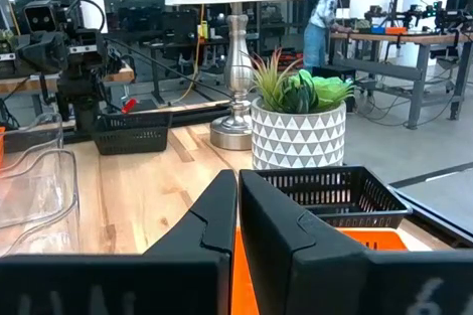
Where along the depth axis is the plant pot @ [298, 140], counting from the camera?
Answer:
41.7 cm
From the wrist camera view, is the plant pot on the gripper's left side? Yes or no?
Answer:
no
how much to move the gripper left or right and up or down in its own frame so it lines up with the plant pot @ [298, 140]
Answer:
right: 9.7 cm, then down: 9.9 cm
